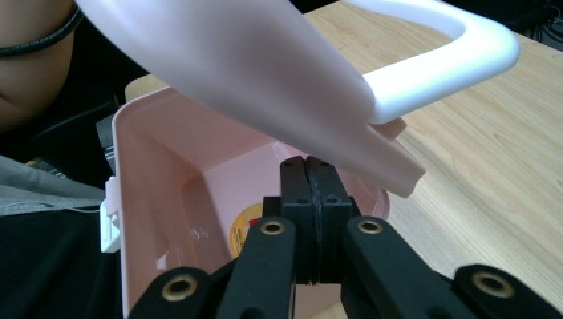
- The surface at (402, 53) farther than the surface at (491, 159) by?
A) 303 millimeters
B) 145 millimeters
- B
- Estimate how far from the lens the box at (251, 167) is.
A) 355 millimeters
B) 239 millimeters
- A
- how far away is the surface at (277, 208) from the camera in this shot
A) 19 millimeters
B) 40 millimeters
C) 87 millimeters
D) 9 millimeters
- C
- does the surface at (44, 294) exceed 100 millimeters in distance from the camera
A) Yes
B) No
- A
- Let me know whether the surface at (93, 296) is farther from the camera than 600 millimeters.
A) Yes
B) No
- B
- Of the two, the surface at (33, 135) and the surface at (116, 221), which one is farther back?
A) the surface at (33, 135)
B) the surface at (116, 221)
- A
- Between the box at (251, 167) and the surface at (491, 159), how far is it?
A) 142 millimeters
B) 269 millimeters
- B
